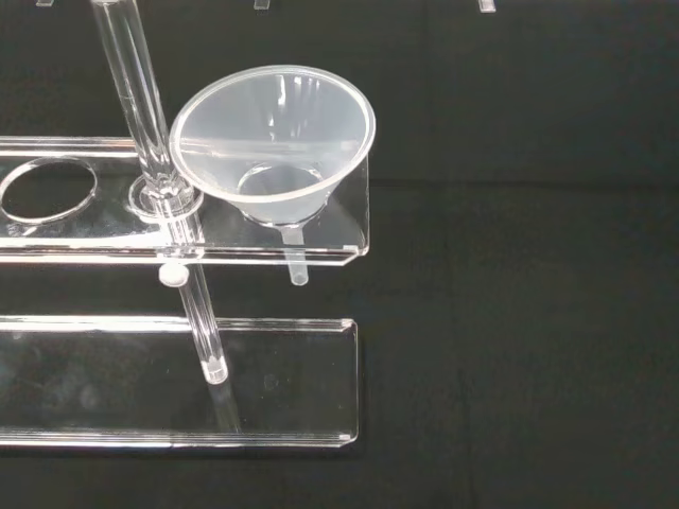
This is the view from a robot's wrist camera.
(1) Estimate the camera's range to the surface at (x=121, y=308). Answer in mm. Leave out the unit.
Solution: 494
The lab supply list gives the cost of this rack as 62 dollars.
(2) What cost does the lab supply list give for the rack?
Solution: 62 dollars
(3) How much is the distance from the spot at (x=86, y=228) to the funnel at (x=273, y=143) in mm? Leave out the unit.
Solution: 96
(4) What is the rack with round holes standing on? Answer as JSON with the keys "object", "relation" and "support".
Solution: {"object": "rack", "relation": "on", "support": "dark surface"}
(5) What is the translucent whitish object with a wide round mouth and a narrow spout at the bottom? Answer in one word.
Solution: Funnel
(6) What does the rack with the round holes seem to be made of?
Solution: It seems to be made of clear plastic, such as acrylic.
